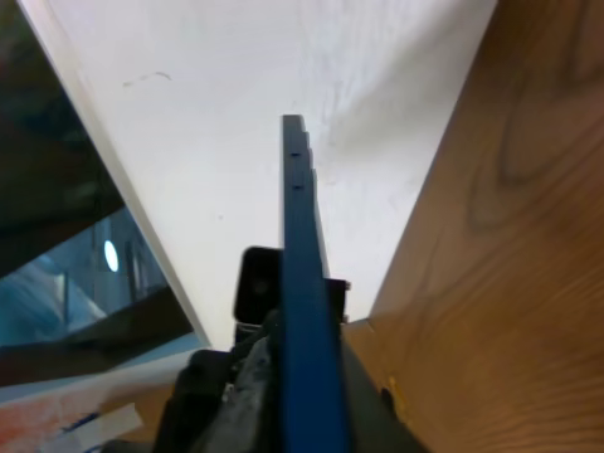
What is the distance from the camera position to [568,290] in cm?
35.6

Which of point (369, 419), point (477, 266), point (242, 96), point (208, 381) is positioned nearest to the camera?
point (369, 419)

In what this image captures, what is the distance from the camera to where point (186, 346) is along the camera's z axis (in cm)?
81.0

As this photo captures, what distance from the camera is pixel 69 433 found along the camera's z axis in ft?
2.352

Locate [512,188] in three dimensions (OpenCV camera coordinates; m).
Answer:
(0.200, -0.036, 0.391)

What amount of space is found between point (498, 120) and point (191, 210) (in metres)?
0.322

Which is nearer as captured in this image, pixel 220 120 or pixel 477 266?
pixel 220 120

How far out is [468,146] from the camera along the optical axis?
437 mm

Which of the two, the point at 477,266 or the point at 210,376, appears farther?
the point at 477,266

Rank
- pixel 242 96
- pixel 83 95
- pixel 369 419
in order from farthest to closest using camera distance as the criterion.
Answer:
pixel 242 96 → pixel 83 95 → pixel 369 419

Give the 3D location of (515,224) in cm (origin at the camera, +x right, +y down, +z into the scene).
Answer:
(20.7, -0.2, 39.9)

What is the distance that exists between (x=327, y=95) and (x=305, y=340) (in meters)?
0.327

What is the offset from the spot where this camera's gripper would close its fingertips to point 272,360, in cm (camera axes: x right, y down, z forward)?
(-0.3, -0.8, -1.3)

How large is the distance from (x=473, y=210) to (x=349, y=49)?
23.0cm

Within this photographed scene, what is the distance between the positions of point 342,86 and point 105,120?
20.6 cm

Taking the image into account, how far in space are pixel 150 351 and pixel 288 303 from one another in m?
0.790

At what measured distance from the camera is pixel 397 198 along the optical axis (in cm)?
55.2

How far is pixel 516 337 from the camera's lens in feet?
1.437

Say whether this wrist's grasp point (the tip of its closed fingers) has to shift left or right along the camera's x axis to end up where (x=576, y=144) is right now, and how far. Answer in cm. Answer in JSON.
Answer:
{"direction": "right", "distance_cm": 21.2}

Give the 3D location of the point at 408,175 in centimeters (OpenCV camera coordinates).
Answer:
(13.4, -6.4, 51.9)

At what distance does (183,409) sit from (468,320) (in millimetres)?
437

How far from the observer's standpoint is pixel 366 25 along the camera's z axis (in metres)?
0.330

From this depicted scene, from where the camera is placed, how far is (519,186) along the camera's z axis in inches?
15.03

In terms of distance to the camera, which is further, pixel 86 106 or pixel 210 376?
pixel 86 106

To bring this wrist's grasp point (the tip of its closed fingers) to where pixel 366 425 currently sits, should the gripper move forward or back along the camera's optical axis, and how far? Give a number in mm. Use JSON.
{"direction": "back", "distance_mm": 36}

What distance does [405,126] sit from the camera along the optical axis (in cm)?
44.3

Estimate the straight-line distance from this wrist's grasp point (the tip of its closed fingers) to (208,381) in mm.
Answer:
89
